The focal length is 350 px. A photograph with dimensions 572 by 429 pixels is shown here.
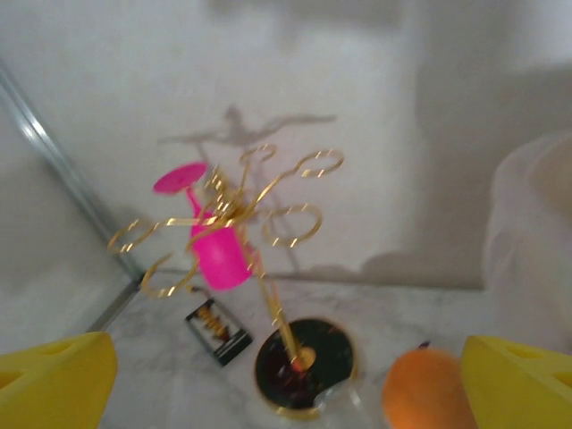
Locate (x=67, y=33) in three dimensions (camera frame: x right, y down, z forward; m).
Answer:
(-0.328, -0.277, 0.523)

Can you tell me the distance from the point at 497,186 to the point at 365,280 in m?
0.435

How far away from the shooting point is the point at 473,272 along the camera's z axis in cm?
53.2

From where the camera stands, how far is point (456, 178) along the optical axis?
1.479ft

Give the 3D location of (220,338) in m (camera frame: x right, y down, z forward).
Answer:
(-0.111, 0.205, 0.597)

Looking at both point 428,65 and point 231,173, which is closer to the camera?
point 428,65

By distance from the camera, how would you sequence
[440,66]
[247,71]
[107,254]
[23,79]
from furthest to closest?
[107,254]
[23,79]
[247,71]
[440,66]

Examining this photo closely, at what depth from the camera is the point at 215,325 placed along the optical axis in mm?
622

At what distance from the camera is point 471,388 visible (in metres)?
0.090

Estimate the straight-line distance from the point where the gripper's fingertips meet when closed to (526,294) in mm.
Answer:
187

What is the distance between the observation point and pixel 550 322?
0.204 metres

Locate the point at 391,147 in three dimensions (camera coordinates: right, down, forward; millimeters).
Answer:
(137, -90, 456)

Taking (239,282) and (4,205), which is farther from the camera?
(4,205)

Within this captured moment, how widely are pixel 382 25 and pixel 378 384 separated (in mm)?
438

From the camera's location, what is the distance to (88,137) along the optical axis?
65.5 centimetres

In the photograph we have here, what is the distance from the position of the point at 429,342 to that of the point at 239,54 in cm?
46.5

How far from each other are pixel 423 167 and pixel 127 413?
580mm

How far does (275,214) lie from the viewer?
596 mm

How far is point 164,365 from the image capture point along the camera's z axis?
0.609m

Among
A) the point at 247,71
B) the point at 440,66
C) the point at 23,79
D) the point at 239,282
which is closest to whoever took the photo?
the point at 440,66

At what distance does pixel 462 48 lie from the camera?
1.183 ft

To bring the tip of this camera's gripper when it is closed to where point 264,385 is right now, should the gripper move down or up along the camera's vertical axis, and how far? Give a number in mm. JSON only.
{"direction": "down", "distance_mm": 203}

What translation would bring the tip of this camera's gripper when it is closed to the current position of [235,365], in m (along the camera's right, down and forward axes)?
(-0.082, 0.202, 0.471)

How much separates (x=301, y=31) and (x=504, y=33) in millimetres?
209

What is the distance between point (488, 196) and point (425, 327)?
0.679ft

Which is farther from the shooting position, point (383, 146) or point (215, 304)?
point (215, 304)

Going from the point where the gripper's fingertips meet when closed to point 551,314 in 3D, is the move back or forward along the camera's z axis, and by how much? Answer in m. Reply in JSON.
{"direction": "forward", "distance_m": 0.105}
